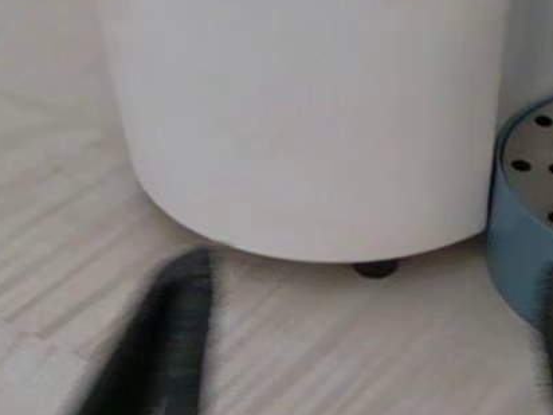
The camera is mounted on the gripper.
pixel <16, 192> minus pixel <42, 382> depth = 10.6 cm.
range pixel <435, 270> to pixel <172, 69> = 14.4 cm.
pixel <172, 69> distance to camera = 33.8 cm.
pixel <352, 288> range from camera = 38.3 cm.
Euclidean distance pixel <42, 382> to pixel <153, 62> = 13.3 cm.
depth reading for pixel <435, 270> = 38.9 cm.
